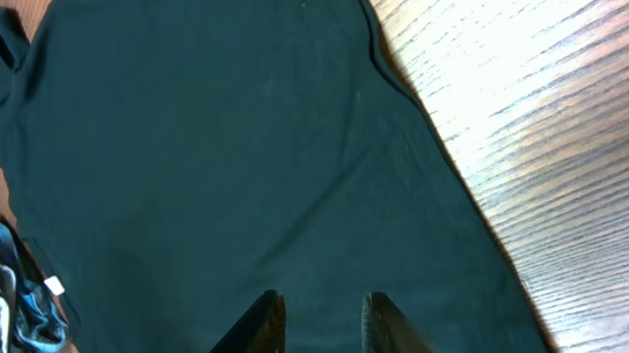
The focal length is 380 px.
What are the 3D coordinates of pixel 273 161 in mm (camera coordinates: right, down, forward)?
(-32, -12, 298)

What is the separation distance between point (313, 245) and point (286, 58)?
0.473 feet

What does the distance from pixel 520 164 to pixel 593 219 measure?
1.80 inches

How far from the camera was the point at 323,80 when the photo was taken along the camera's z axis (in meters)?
0.26

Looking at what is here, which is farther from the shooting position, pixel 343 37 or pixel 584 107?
pixel 343 37

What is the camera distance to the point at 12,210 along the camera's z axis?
0.59 m

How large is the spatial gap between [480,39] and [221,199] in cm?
24.2

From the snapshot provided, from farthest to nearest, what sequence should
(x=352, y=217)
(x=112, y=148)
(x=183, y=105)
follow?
(x=112, y=148) > (x=183, y=105) > (x=352, y=217)

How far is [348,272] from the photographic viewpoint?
289 mm

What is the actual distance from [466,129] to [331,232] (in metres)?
0.12

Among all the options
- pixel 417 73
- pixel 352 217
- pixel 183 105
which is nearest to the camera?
pixel 417 73

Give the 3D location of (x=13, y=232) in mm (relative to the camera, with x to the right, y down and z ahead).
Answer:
(-487, 90, 614)

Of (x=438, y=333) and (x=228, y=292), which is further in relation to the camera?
(x=228, y=292)

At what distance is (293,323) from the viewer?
336 mm

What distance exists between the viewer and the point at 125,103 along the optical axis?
1.236 ft

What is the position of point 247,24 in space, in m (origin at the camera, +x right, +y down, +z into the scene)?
(-0.049, -0.112, 0.276)

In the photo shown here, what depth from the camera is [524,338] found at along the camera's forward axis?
0.760ft

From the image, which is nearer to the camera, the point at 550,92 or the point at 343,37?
the point at 550,92

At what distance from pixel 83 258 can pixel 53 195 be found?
9.6cm

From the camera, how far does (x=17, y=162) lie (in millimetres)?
534

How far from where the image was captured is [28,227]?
0.59m

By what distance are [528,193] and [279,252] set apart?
19.6cm

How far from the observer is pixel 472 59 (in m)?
0.20
